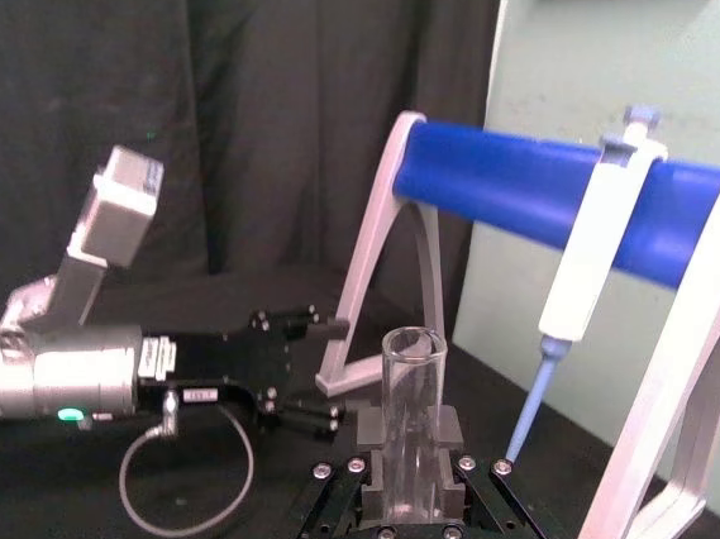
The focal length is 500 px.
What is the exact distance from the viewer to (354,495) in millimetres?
126

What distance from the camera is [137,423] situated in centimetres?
43.8

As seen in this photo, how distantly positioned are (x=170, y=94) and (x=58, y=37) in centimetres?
12.9

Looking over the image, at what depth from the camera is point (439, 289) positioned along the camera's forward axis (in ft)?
1.80

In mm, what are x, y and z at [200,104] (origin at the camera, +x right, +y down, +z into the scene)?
(-215, -223, 673)

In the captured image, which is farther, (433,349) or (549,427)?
(549,427)

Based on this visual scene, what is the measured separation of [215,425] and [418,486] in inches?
13.52

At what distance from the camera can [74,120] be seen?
59.8 cm

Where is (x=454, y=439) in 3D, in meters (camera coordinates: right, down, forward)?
(0.027, 0.049, 0.143)

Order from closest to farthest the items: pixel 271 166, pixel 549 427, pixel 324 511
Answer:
pixel 324 511 < pixel 549 427 < pixel 271 166

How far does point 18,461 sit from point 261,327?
0.740 feet

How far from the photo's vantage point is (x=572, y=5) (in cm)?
71.6

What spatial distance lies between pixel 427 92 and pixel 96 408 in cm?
69.3

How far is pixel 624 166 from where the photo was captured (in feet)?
0.89

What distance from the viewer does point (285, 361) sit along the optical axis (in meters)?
0.34

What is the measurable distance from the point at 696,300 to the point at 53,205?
0.68 metres

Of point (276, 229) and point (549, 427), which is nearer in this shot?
point (549, 427)

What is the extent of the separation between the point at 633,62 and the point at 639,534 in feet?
1.93

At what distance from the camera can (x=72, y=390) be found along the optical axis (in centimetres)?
28.9

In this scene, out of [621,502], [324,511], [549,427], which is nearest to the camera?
[324,511]

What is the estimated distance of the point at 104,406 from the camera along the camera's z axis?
0.989 feet

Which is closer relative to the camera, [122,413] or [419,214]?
[122,413]

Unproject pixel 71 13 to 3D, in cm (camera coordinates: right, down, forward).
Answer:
(-32.4, -28.8, 55.7)
